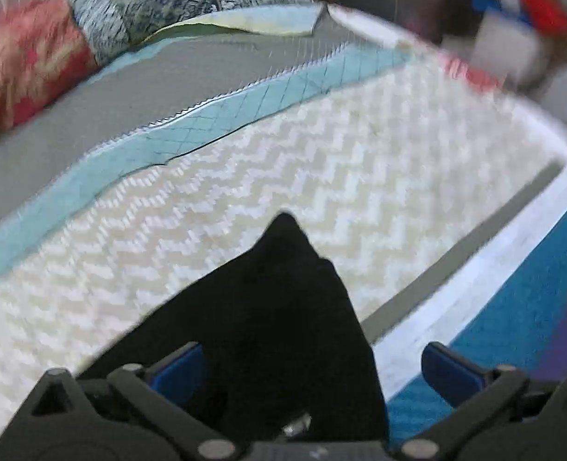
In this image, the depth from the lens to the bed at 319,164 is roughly 34.6 cm.
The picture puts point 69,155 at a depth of 38.9 cm.
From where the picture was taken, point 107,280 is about 27.9 cm away.
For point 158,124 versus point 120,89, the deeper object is point 120,89.
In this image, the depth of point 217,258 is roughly 28.1 cm.
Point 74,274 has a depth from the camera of 28.8 cm.
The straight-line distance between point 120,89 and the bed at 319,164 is 36.6 cm.
